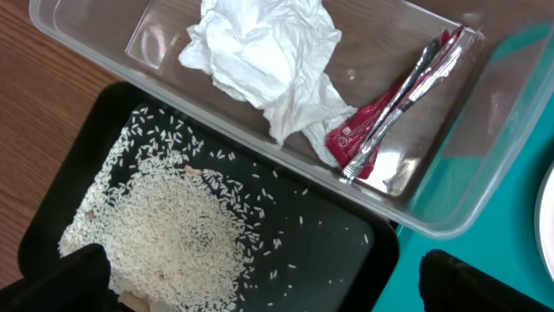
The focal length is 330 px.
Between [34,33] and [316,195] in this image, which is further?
[34,33]

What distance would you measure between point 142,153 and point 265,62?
14.4 cm

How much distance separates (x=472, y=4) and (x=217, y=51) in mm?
223

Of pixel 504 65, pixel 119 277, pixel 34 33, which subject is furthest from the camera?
pixel 34 33

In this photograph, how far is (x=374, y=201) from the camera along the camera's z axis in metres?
0.194

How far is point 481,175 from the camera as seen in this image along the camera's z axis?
0.187m

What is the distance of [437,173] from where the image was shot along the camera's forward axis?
0.263 m

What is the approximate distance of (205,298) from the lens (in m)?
0.290

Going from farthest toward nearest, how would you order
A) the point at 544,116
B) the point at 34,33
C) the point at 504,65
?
the point at 34,33
the point at 544,116
the point at 504,65

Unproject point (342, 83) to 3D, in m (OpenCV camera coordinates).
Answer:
(0.058, -0.065, 0.290)

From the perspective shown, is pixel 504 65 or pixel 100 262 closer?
pixel 100 262

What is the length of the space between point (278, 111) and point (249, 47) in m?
0.060

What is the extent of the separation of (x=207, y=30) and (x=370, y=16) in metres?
0.144

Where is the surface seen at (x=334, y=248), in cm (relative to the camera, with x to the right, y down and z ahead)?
(4.9, 7.9, 28.3)

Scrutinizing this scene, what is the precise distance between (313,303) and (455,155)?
166 mm

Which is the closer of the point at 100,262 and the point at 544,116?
the point at 100,262

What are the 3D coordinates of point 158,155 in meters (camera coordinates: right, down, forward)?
(-0.111, -0.001, 0.301)

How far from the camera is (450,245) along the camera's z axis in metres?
0.272

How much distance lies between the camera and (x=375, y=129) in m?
0.249

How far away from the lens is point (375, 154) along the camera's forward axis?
27.4 centimetres

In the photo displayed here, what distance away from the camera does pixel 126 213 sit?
0.301 m

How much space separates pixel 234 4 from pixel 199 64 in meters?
0.061

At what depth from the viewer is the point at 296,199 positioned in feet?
0.944
